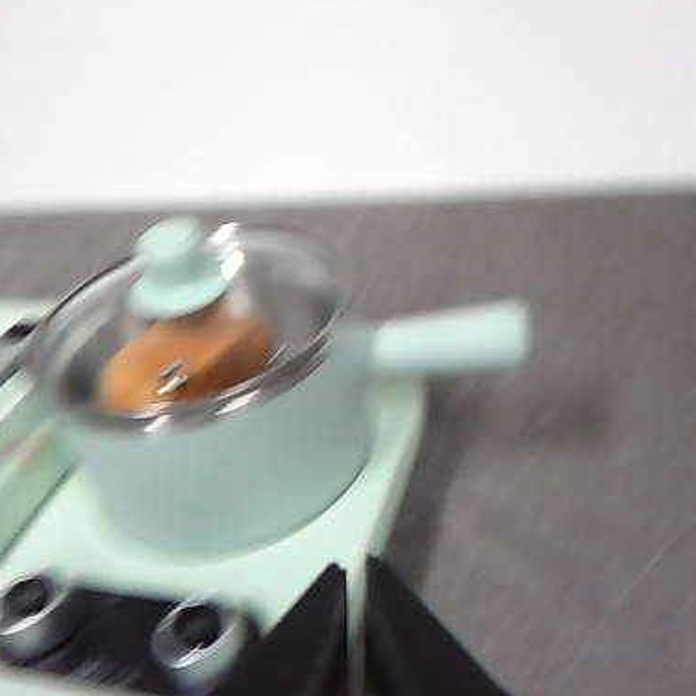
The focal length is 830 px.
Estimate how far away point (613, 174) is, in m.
0.732
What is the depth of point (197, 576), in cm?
39.4
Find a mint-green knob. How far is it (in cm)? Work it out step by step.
Pixel: (182, 280)
Endpoints: (149, 228), (187, 313)
Size in the image = sqrt((187 - 149)^2 + (313 - 228)^2) = 93 px
True size ≈ 4.3 cm
Depth = focal length * true size / size in the image = 830 * 4.3 / 93 = 38.4 cm
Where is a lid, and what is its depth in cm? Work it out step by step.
Pixel: (269, 273)
Endpoints: (36, 378), (334, 263)
Size in the image = sqrt((334 - 36)^2 + (378 - 263)^2) = 319 px
True size ≈ 15.5 cm
Depth = focal length * true size / size in the image = 830 * 15.5 / 319 = 40.3 cm
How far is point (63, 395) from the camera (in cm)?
40.6
